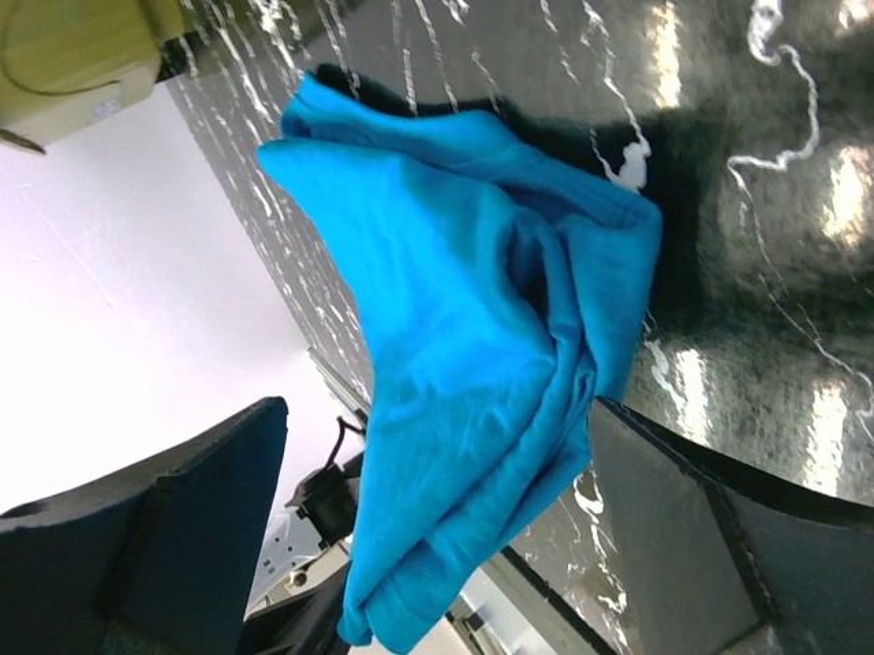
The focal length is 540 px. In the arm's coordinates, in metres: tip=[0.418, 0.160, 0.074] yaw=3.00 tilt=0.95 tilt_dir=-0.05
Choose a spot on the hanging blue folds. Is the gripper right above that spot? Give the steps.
Hanging blue folds: pixel (464, 355)
Going straight down, the gripper lands at: (510, 354)
Offset right in the image ≈ -0.016 m
Offset up in the image ≈ -0.015 m
Image right, in the arm's axes = (cos(yaw), sin(yaw)) = (cos(3.00), sin(3.00)) = (-0.990, 0.141)
Image up, in the arm's axes = (-sin(yaw), cos(yaw)) = (-0.141, -0.990)
Move = offset right · image right + offset up · image up = -0.016 · (-0.990, 0.141) + (-0.015) · (-0.141, -0.990) = (0.018, 0.013) m
Goal = tip + move = (0.418, 0.160) + (0.018, 0.013) = (0.436, 0.173) m
Distance to move = √(0.018² + 0.013²) = 0.022 m
Lined up (within 0.02 m)? 0.022 ≥ 0.02, so no
